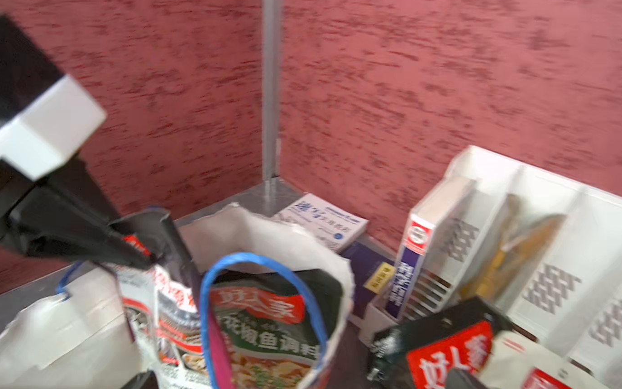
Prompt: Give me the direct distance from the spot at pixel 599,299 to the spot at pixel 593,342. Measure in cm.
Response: I'd say 7.8 cm.

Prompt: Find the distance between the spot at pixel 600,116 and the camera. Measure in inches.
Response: Maybe 17.0 in.

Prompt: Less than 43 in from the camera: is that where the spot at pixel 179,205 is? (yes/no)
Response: yes

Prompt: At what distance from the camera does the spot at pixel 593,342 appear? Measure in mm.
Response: Somewhere near 510 mm.

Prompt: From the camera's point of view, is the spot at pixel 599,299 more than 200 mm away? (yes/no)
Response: yes

